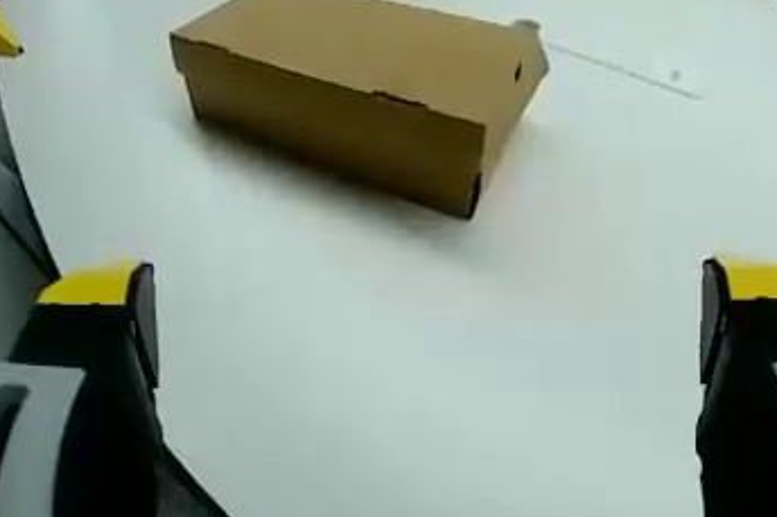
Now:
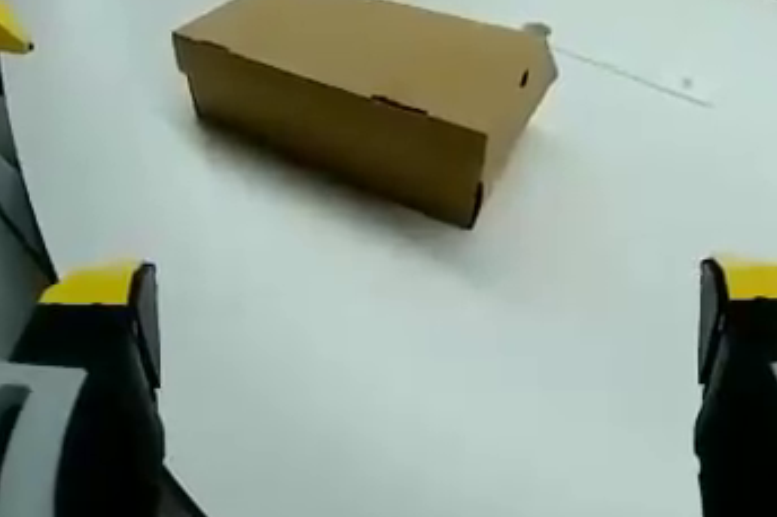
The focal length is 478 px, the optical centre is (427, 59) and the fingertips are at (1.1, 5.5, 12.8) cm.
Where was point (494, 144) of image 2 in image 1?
[491, 136]
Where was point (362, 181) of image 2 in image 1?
[364, 176]
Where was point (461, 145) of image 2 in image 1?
[461, 137]
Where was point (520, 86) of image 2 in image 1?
[514, 80]
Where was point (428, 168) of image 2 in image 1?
[428, 161]
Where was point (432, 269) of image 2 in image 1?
[432, 260]
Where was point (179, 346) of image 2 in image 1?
[177, 346]
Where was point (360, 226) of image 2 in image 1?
[361, 221]
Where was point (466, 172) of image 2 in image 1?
[465, 164]
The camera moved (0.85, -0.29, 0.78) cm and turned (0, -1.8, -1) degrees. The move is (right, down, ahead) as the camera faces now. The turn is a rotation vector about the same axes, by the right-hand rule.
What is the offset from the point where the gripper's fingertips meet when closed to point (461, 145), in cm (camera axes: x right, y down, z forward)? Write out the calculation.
Match in image 1: (461, 137)
Lens distortion: too large to triangulate
Depth ≈ 29.4 cm
Right of the camera ≈ 2.2 cm
Down from the camera ≈ 5.4 cm
Offset = (right, down, depth) − fingertips = (2.2, 5.4, 29.4) − (1.1, 5.5, 12.8) = (1.1, -0.1, 16.6) cm
Between the fingers? no
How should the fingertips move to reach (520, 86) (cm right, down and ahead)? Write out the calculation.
Match in image 1: (514, 80)
Lens distortion: small
Corrected for the turn = (514, 80) rotated by (0, 1.8, 1) degrees = (529, 82)
Disparity in x = 529 − 520 = 9 px, too small to triangulate
Depth ≈ 33.2 cm
Right of the camera = (x − centre x) × depth / focal length = (520 − 427) × 33.2 / 478 = 6.5 cm
Down from the camera = (y − centre y) × depth / focal length = (86 − 59) × 33.2 / 478 = 1.9 cm
Offset = (right, down, depth) − fingertips = (6.5, 1.9, 33.2) − (1.1, 5.5, 12.8) = (5.4, -3.6, 20.4) cm
Between the fingers? no
